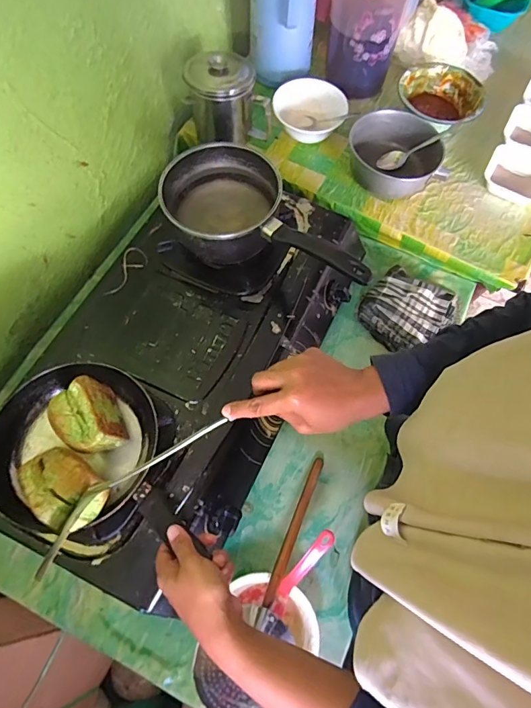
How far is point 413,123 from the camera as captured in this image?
0.859m

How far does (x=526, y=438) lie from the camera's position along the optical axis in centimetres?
22.7

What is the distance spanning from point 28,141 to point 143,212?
1.066ft

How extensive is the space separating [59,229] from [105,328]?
22.8 centimetres

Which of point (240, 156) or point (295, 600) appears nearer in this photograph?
point (295, 600)

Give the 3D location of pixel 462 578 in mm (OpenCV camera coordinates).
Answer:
(114, 129, 245)

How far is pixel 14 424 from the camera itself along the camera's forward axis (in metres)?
0.605

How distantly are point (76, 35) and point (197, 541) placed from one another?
73.2 cm

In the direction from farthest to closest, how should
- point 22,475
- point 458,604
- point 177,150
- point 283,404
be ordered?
1. point 177,150
2. point 22,475
3. point 283,404
4. point 458,604

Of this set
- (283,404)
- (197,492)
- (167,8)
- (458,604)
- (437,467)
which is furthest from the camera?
(167,8)

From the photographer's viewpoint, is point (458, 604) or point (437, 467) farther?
point (437, 467)

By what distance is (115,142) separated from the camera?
82.4 cm

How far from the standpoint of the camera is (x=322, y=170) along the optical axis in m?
0.897

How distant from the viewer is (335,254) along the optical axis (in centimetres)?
60.5

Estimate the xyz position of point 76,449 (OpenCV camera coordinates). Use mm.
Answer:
(-231, 118, 556)

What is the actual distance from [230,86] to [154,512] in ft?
2.473

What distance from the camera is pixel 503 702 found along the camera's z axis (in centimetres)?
20.5

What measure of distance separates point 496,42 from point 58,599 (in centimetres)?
148.0

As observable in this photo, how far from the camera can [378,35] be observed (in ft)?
2.751

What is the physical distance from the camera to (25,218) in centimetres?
71.4

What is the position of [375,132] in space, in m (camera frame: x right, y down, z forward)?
(0.232, -0.462, 0.872)

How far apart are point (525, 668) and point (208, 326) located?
0.594 m

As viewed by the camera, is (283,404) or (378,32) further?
(378,32)
